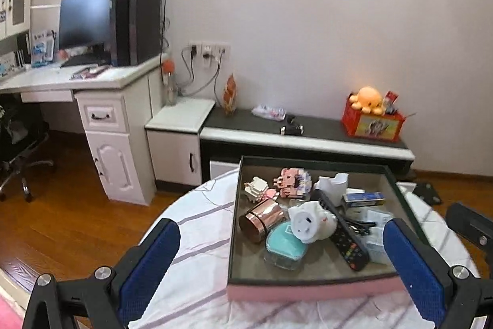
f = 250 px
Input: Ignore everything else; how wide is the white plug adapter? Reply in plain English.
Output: I'd put it at 6.2 cm.
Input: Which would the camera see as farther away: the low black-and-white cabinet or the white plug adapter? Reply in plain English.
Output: I think the low black-and-white cabinet.
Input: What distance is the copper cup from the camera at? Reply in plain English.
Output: The copper cup sits about 32.5 cm away.
